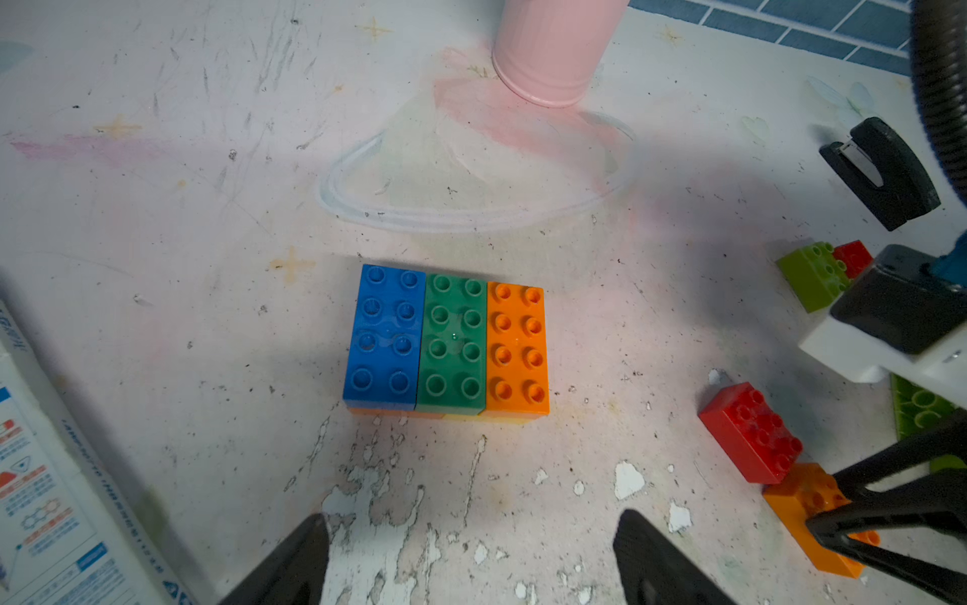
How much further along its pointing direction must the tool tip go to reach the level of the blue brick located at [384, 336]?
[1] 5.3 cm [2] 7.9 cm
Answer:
[2] 7.9 cm
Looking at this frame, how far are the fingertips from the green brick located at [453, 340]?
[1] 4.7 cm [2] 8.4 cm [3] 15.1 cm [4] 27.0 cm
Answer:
[2] 8.4 cm
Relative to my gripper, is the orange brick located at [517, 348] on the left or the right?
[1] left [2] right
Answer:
[2] right
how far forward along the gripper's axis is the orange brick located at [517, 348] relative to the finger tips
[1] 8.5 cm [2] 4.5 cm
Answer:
[1] 8.5 cm
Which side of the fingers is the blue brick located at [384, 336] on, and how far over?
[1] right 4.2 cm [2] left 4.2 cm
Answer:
[2] left 4.2 cm
